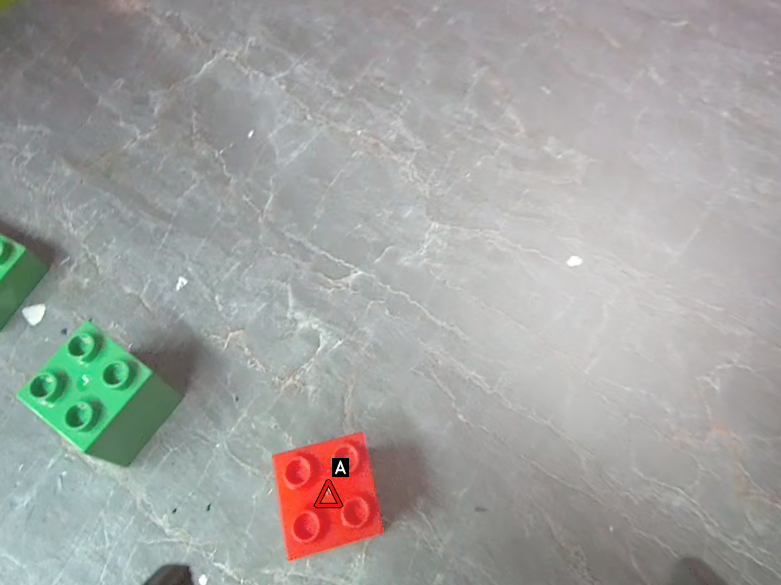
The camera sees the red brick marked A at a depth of 189 mm.
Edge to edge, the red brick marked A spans 32 mm.
